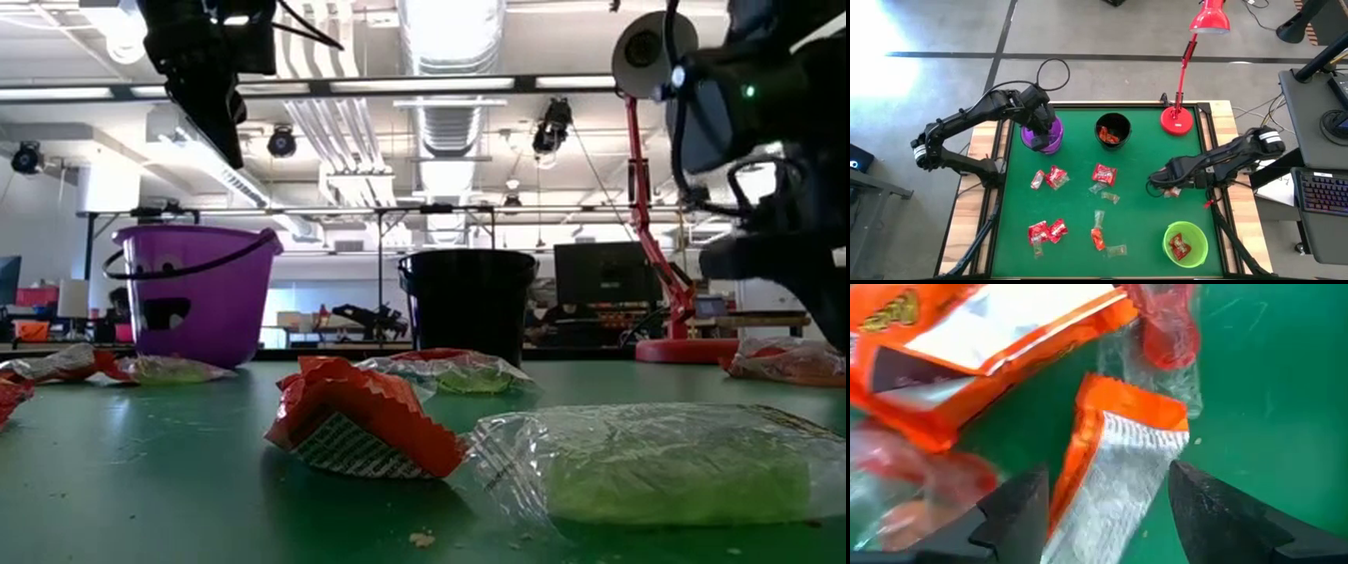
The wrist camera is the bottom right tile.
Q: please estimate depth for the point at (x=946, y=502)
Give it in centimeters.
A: Roughly 10.6 cm from the viewpoint.
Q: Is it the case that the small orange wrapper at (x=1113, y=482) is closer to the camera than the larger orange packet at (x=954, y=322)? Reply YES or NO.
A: NO
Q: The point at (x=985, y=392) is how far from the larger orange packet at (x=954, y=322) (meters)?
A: Looks like 0.020 m.
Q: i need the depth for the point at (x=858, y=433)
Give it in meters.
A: Depth: 0.089 m.
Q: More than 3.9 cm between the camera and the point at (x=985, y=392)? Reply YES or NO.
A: YES
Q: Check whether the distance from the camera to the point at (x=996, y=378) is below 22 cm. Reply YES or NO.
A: YES
